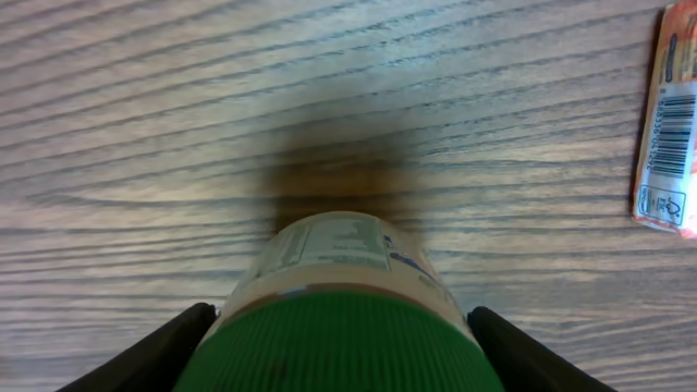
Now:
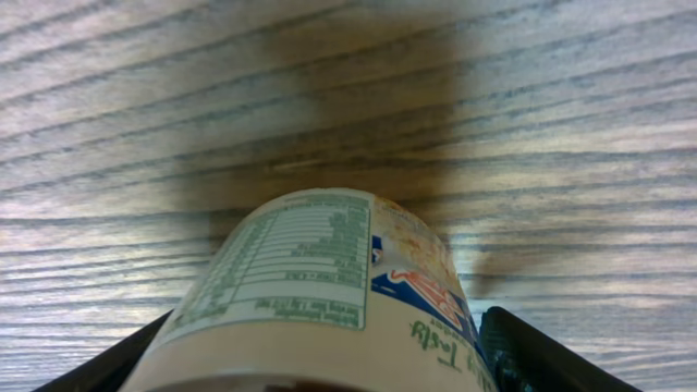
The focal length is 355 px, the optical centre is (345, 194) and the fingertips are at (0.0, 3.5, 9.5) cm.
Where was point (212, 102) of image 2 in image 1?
[285, 121]
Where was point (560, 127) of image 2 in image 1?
[509, 144]
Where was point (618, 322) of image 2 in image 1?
[567, 294]
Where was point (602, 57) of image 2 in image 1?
[529, 101]
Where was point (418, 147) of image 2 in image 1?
[419, 154]
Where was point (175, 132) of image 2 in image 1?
[257, 139]
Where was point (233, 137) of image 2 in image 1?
[296, 145]
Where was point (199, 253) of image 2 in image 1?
[256, 231]
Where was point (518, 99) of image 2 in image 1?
[482, 125]
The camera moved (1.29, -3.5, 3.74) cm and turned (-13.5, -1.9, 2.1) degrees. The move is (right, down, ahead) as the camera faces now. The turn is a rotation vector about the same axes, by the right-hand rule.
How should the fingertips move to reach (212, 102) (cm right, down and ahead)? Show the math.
Same point in image 1: (285, 121)
Lens distortion: small
Corrected for the turn = (285, 121) rotated by (13.5, 1.9, -2.1) degrees = (288, 31)
Disparity in x = 288 - 212 = 76 px
Pixels from centre = 288 - 345 = -57 px
Depth = (focal length * move right - pixels from centre * move ahead) / disparity = (355 * 1.29 - (-57) * 3.74) / 76 = (457.95 - (-213.18)) / 76 = 671.13 / 76 = 8.8 cm
Right of the camera = (x - centre x) * depth / focal length = (212 - 345) * 8.8 / 355 = -3.3 cm
Down from the camera = (y - centre y) * depth / focal length = (102 - 194) * 8.8 / 355 = -2.3 cm
Offset = (right, down, depth) - fingertips = (-3.3, -2.3, 8.8) - (0.0, 3.5, 9.5) = (-3.3, -5.8, -0.7) cm
Between the fingers? no
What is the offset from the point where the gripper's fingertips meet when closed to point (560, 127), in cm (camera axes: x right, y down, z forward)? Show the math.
Same point in image 1: (509, 144)
Lens distortion: small
Corrected for the turn = (509, 144) rotated by (13.5, 1.9, -2.1) degrees = (531, 45)
Disparity in y = 45 - 127 = -82 px
Pixels from centre = 45 - 194 = -149 px
Depth = (focal length * move down - pixels from centre * move ahead) / disparity = (355 * (-3.5) - (-149) * 3.74) / (-82) = (-1242.5 - (-557.26)) / (-82) = -685.24 / (-82) = 8.4 cm
Right of the camera = (x - centre x) * depth / focal length = (560 - 345) * 8.4 / 355 = 5.1 cm
Down from the camera = (y - centre y) * depth / focal length = (127 - 194) * 8.4 / 355 = -1.6 cm
Offset = (right, down, depth) - fingertips = (5.1, -1.6, 8.4) - (0.0, 3.5, 9.5) = (5.1, -5.1, -1.1) cm
Between the fingers? no
